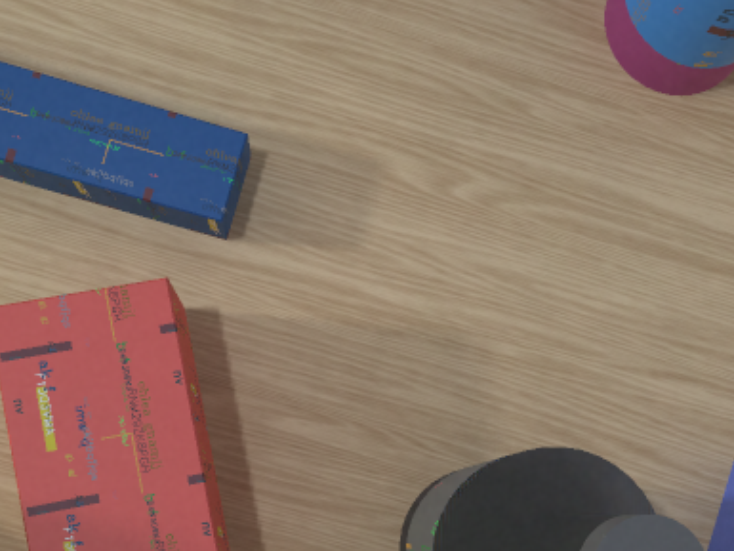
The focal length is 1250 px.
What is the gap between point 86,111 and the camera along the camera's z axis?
579 mm

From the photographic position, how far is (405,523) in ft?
1.904

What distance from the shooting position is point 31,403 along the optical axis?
513 mm

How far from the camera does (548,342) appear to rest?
61.0 centimetres

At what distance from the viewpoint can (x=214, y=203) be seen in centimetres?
57.4

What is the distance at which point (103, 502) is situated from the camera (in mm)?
507

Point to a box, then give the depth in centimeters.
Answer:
(16, 122), 57.6 centimeters
